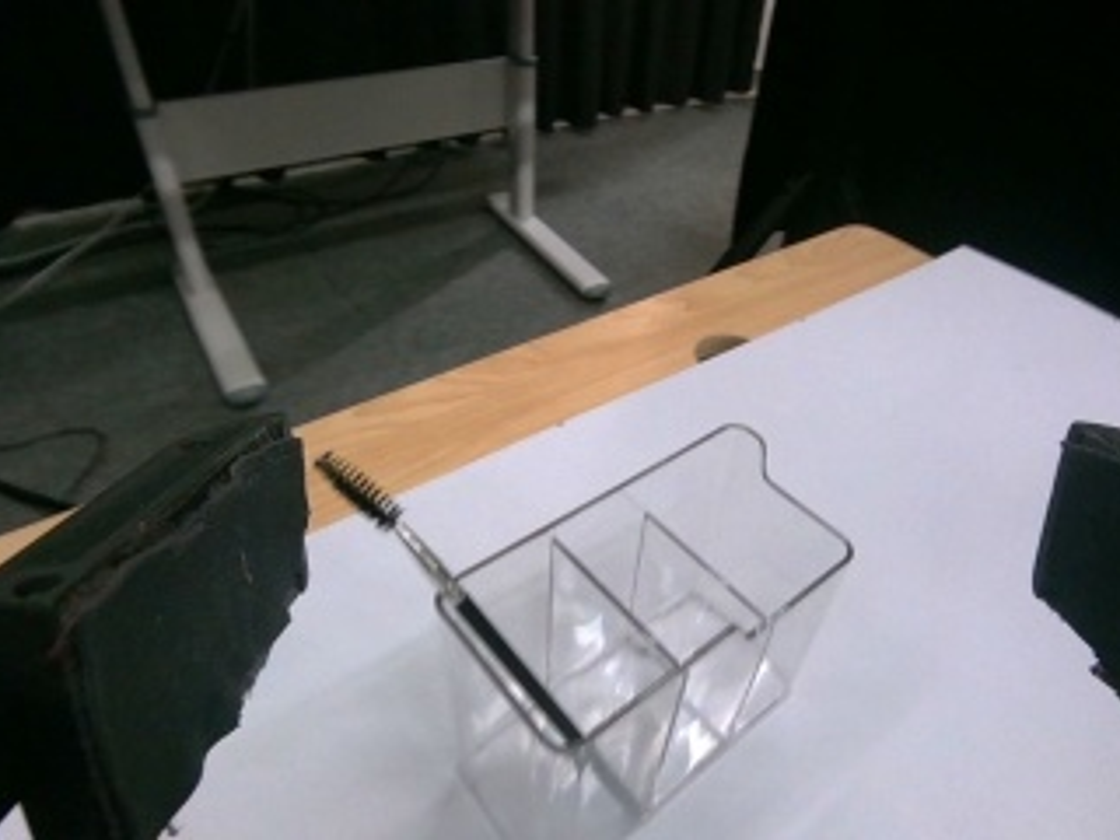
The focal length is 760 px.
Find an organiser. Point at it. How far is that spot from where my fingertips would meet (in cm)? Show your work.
Where the fingertips would meet: at (663, 471), depth ≈ 11.4 cm
Organiser: at (656, 600), depth ≈ 27.5 cm
Ahead = object depth − fingertip depth = 27.5 − 11.4 = 16.1 cm
Right of the fingertips ≈ 1.1 cm
Down from the fingertips ≈ 5.7 cm
Distance = √(ahead² + right² + down²) = √(16.1² + 1.1² + 5.7²) = 17.1 cm
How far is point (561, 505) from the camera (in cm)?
37.8
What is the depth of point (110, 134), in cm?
178.6
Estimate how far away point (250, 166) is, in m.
1.509
